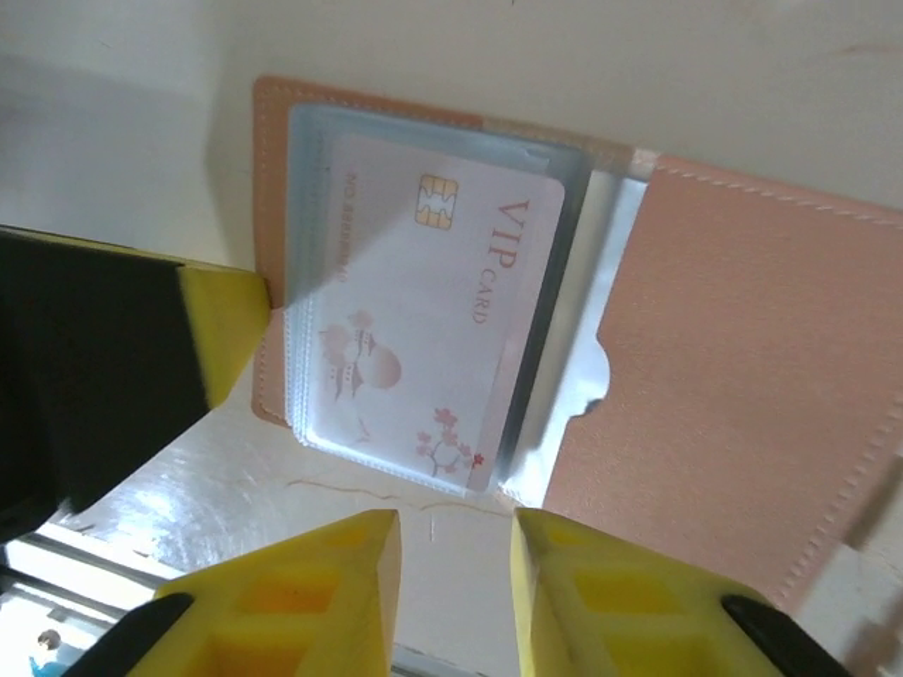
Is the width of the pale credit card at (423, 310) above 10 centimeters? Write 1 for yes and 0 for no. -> 0
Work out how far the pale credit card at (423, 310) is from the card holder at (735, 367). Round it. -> ~8 centimeters
